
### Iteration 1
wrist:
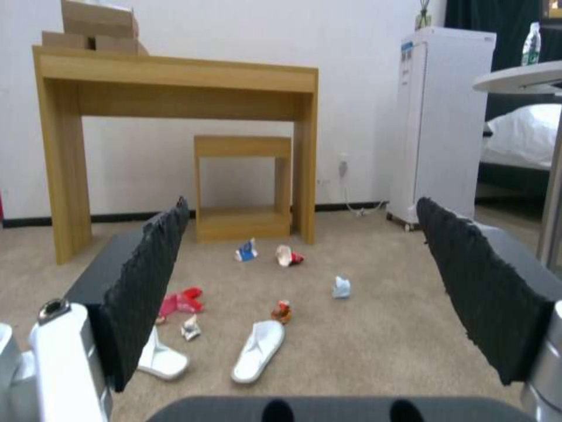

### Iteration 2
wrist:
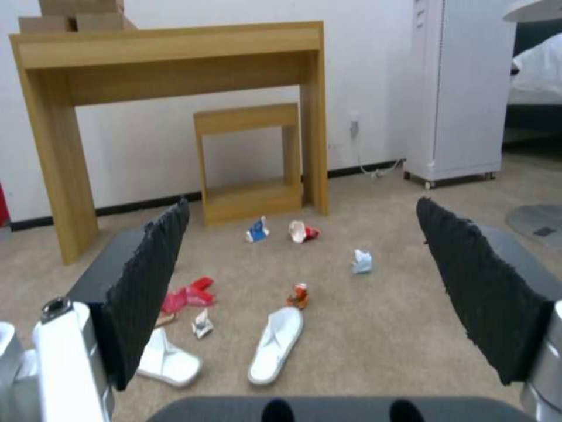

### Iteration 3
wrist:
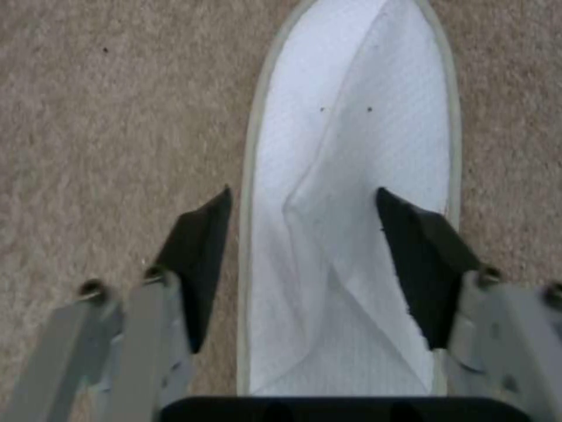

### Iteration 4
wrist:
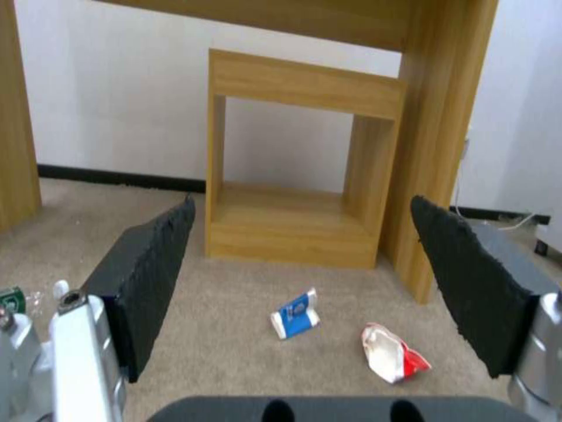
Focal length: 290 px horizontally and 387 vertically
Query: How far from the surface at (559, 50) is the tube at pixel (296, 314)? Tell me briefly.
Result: About 1.63 metres, straight-line.
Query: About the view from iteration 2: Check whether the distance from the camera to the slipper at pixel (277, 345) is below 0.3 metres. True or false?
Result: False.
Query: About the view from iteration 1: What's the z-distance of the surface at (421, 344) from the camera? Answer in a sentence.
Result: I'd estimate 0.94 metres.
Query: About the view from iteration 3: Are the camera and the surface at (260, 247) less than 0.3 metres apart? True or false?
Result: True.
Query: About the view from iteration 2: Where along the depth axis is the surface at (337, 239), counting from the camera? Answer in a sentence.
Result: The depth is 1.35 metres.
